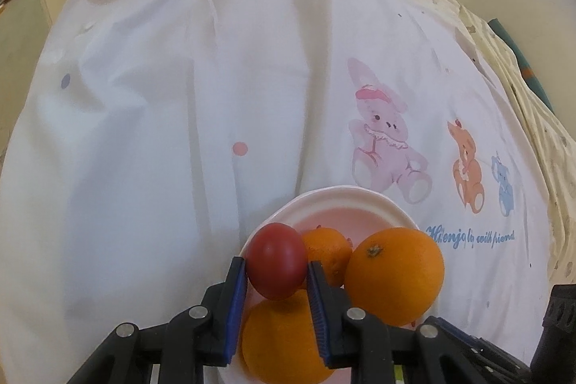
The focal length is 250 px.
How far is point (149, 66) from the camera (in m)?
0.136
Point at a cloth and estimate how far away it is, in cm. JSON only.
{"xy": [177, 140], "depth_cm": 14.2}
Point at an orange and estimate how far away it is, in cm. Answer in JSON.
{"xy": [286, 347], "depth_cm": 10.9}
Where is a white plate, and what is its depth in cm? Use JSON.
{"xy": [354, 197], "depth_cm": 17.3}
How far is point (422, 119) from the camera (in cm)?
25.5
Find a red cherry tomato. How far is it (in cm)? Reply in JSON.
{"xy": [276, 262], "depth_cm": 11.0}
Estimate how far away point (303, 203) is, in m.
0.156
